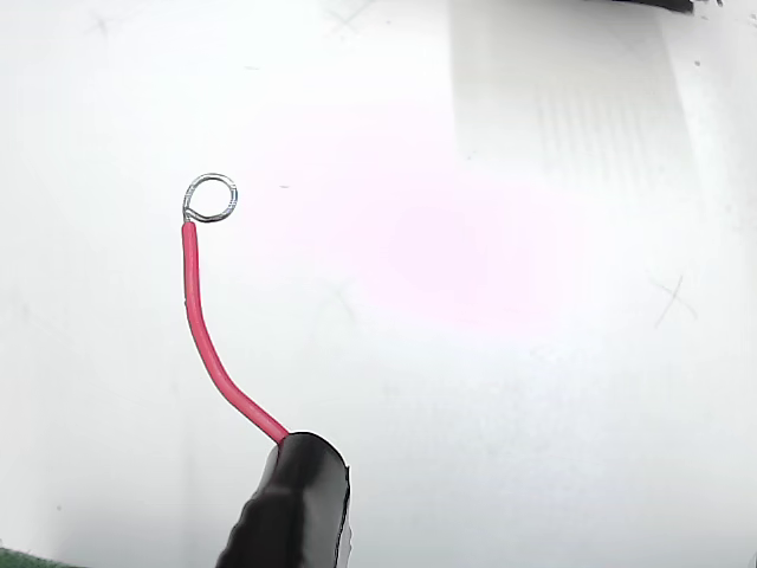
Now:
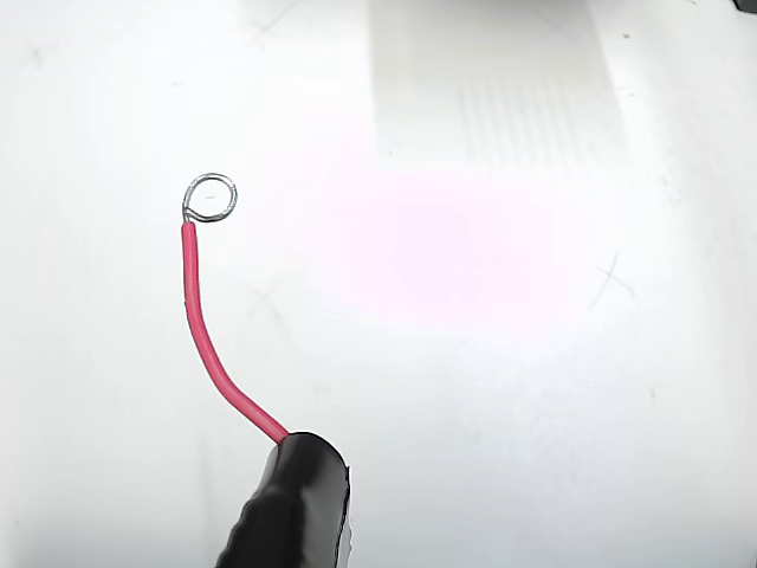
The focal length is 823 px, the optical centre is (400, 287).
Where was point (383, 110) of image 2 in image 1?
[463, 114]
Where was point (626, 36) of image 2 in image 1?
[697, 63]
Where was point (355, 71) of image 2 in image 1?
[435, 72]
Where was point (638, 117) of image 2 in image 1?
[706, 144]
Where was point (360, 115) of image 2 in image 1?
[439, 116]
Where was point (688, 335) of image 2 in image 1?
[744, 360]
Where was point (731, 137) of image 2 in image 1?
out of view
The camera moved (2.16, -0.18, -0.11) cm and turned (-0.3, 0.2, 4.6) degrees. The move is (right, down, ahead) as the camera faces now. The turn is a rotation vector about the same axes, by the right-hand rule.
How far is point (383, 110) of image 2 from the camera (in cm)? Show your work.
Match in image 1: (463, 114)
Lens distortion: small
Corrected for the turn = (463, 114) rotated by (0.3, -0.2, -4.6) degrees = (446, 105)
Shift in x = 446 − 383 = 63 px
Pixels from centre = 446 − 400 = 46 px
Depth = (focal length × move right − pixels from centre × move ahead) / shift = (823 × 2.16 − 46 × (-0.11)) / 63 = (1777.68 − (-5.06)) / 63 = 1782.74 / 63 = 28.3 cm
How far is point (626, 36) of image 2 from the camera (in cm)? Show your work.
Match in image 1: (697, 63)
Lens distortion: too large to triangulate
Estimated depth ≈ 30.3 cm
